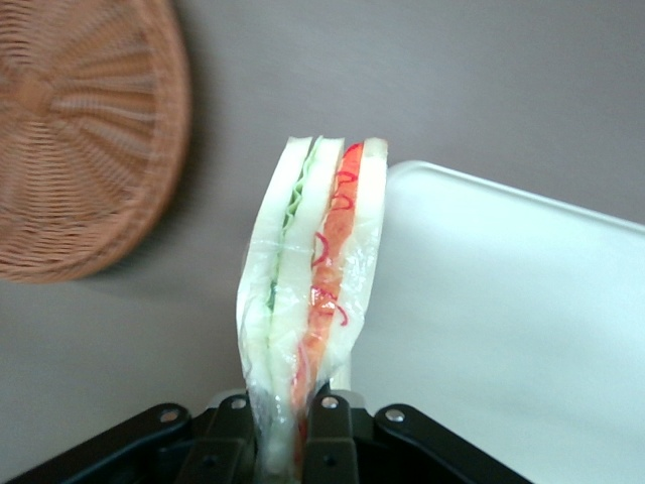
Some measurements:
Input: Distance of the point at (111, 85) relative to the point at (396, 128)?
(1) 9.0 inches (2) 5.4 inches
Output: (1) 9.0 inches
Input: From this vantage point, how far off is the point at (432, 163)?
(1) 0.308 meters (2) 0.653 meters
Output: (1) 0.308 meters
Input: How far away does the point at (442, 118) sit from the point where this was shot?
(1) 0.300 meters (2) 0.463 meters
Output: (1) 0.300 meters
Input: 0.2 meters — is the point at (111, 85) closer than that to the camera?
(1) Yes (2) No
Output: (2) No
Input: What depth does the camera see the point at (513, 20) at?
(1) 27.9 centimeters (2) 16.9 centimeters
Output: (1) 27.9 centimeters
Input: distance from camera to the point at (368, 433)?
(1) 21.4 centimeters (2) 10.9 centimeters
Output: (2) 10.9 centimeters
